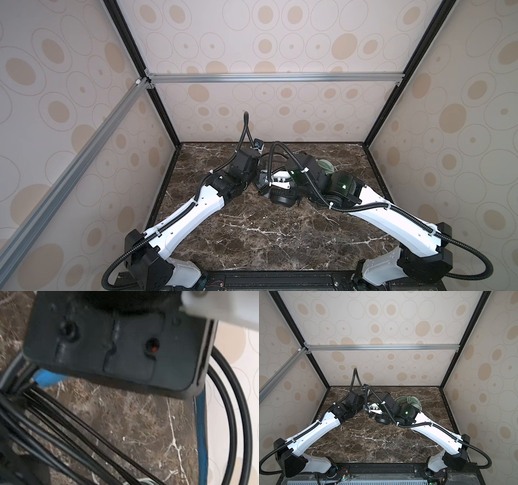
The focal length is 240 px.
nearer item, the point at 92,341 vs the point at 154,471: point at 92,341
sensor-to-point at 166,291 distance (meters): 0.083
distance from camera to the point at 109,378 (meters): 0.093
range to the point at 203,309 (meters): 0.079
